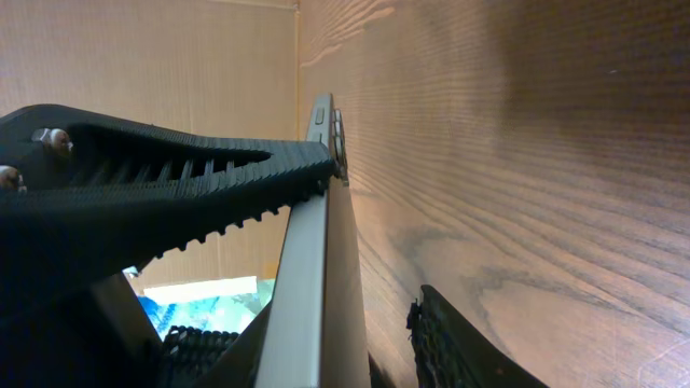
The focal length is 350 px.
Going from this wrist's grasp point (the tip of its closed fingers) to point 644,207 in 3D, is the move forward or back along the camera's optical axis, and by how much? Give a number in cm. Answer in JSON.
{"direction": "forward", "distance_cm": 3.9}

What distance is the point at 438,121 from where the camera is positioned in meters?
0.263

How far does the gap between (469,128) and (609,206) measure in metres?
0.101

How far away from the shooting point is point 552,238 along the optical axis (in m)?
0.174

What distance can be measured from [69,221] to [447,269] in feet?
0.809

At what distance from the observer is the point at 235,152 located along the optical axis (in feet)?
0.271

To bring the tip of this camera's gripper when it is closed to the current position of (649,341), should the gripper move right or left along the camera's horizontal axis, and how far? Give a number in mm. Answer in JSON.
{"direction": "right", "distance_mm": 120}

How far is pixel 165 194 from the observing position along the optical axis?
62 millimetres

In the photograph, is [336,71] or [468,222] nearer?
[468,222]

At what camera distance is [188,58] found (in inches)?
26.26

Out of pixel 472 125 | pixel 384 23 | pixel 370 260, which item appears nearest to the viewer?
pixel 472 125

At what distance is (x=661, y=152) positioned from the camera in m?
0.128

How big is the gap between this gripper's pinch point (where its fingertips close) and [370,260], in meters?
0.317

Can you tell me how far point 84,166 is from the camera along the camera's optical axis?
0.271 ft

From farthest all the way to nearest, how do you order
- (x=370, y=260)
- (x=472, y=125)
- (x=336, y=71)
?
1. (x=336, y=71)
2. (x=370, y=260)
3. (x=472, y=125)

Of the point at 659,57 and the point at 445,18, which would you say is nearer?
the point at 659,57

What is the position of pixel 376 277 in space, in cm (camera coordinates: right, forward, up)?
(3.9, 39.0, -9.5)

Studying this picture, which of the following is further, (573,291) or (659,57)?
(573,291)

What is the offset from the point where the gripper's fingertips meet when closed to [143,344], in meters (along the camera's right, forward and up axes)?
(-0.073, 0.034, -0.022)

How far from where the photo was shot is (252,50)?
0.701 metres

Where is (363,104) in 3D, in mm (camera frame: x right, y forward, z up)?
(26, 403, 101)

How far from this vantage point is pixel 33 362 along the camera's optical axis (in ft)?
0.275

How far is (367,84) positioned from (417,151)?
0.133 metres

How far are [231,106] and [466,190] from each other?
589 millimetres

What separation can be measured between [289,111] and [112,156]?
0.683 metres

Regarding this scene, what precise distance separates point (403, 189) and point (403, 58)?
0.116 m

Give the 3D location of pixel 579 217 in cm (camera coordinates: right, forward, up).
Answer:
(11.0, 16.0, -1.2)
